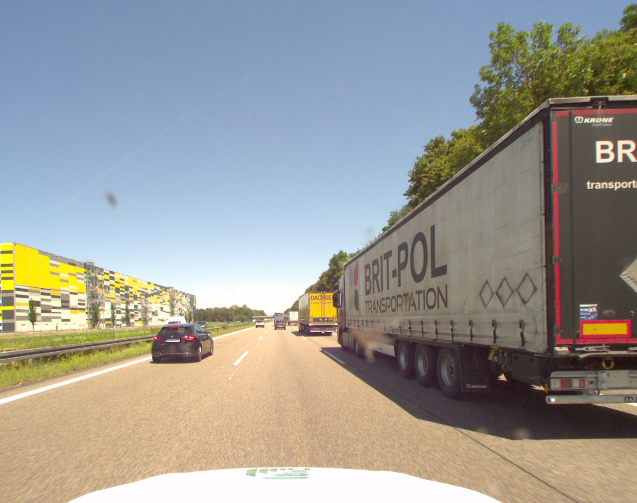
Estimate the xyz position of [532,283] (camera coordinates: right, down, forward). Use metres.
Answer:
(2.55, 0.42, 5.17)

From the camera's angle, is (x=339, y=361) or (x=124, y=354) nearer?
(x=339, y=361)

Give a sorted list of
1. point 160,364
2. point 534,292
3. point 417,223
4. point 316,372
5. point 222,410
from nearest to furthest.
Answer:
point 534,292
point 222,410
point 417,223
point 316,372
point 160,364

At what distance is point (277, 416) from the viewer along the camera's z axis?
19.5ft

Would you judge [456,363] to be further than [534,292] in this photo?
Yes

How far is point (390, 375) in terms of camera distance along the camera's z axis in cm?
1047

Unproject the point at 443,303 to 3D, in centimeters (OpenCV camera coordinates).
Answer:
(230, 100, 773)

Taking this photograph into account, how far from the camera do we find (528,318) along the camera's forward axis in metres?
5.26

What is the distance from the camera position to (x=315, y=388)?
8564 mm

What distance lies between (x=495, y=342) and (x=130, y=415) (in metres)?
5.71

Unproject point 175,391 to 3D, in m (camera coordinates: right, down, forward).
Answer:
(-3.10, 2.97, 8.02)

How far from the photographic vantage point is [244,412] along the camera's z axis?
616 centimetres

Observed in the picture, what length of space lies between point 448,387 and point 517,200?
361 centimetres

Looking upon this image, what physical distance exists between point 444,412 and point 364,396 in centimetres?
175

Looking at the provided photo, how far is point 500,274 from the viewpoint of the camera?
5.94 meters

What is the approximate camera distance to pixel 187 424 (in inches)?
213

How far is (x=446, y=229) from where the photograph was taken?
7813mm

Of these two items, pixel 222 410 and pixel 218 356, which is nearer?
pixel 222 410

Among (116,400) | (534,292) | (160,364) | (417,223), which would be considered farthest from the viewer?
(160,364)

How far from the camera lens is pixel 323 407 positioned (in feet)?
21.5

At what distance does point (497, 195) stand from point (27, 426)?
7.53 meters

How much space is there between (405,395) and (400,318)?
276 cm

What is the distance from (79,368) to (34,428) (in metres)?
7.94
